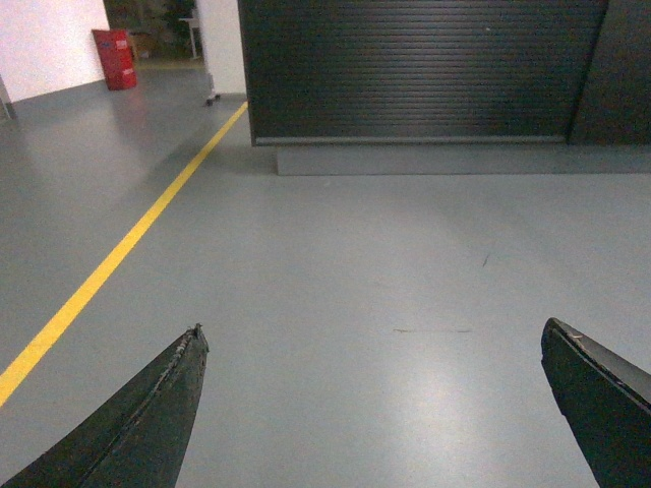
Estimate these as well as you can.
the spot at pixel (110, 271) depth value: 46.3 inches
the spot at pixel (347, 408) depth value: 30.8 inches
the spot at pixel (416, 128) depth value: 66.0 inches
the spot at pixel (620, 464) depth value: 3.0 inches
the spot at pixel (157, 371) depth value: 3.2 inches
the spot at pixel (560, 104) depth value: 64.9 inches
